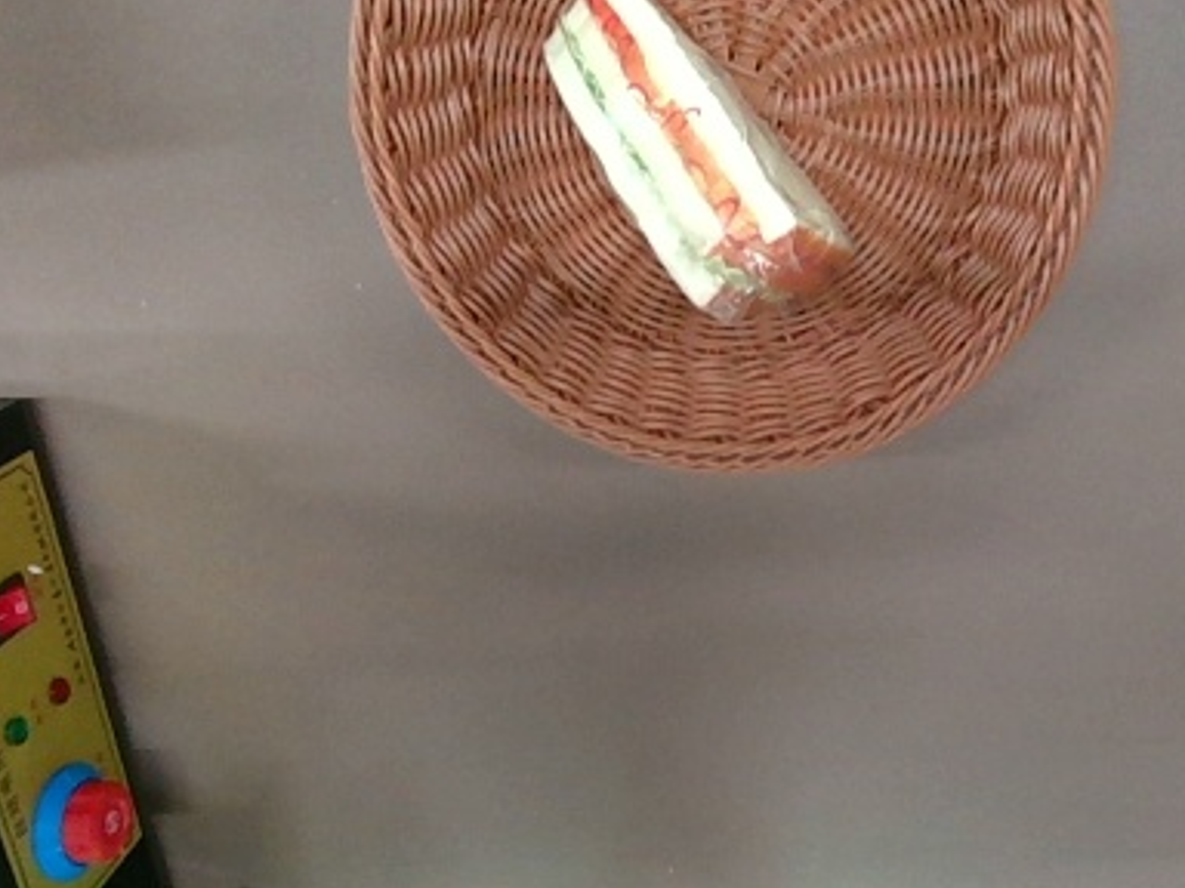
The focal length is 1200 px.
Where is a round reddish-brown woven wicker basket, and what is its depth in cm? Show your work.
Pixel: (989, 251)
Opposite edges: (353, 129), (1109, 129)
Size in the image = 1109 - 353 = 756 px
Actual size ≈ 29.2 cm
Distance = focal length * actual size / size in the image = 1200 * 29.2 / 756 = 46.3 cm
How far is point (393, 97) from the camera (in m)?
0.467
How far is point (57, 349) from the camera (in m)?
0.570
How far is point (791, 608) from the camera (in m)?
0.610
